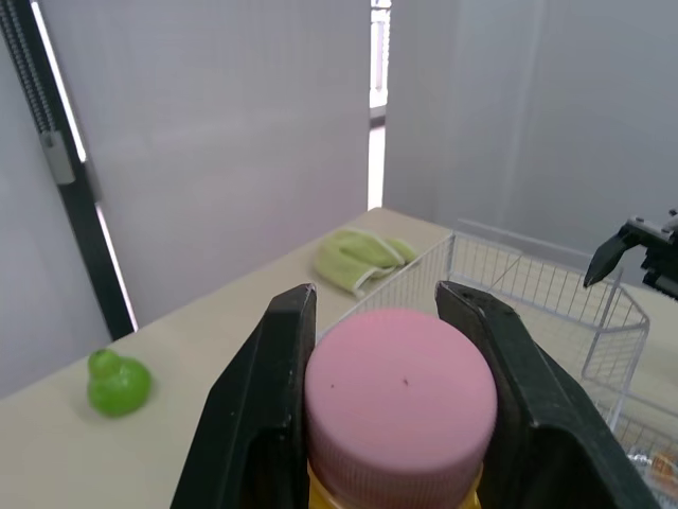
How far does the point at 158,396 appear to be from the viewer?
54.2 centimetres

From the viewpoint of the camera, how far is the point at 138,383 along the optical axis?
19.81 inches

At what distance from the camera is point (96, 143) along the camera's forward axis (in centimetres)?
67.7

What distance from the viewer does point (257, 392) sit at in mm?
60

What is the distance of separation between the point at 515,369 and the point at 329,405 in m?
0.03

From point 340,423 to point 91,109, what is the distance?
0.76 meters

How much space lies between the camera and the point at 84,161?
66.7 centimetres

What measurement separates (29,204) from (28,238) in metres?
0.05

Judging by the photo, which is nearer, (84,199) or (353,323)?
(353,323)

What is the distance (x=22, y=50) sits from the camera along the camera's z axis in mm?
553

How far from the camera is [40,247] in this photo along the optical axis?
2.155 ft

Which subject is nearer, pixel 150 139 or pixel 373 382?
pixel 373 382

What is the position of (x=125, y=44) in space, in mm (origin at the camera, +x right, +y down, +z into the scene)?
(-346, -339, 658)

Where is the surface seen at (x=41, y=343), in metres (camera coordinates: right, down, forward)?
(-0.508, 0.149, 0.695)

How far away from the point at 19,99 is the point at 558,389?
750mm

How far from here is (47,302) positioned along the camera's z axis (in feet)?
2.25

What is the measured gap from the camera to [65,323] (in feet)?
2.36

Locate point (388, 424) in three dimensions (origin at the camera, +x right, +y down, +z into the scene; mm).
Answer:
(7, 25, 60)

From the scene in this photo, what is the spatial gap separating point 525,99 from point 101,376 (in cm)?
111.9

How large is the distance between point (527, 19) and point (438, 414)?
46.40 inches
